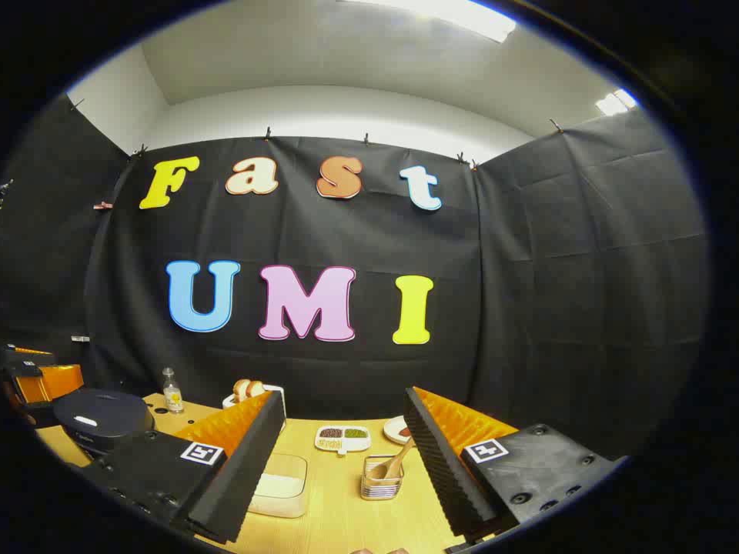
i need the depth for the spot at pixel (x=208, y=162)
About 791 millimetres.
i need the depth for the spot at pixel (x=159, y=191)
About 685 millimetres.
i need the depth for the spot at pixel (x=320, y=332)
About 880 millimetres.
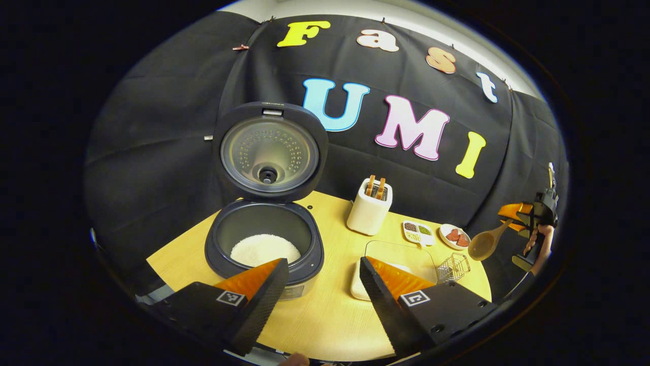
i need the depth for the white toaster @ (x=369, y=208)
About 513 millimetres.
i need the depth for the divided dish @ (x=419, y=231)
About 597 millimetres.
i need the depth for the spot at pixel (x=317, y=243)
About 295 millimetres.
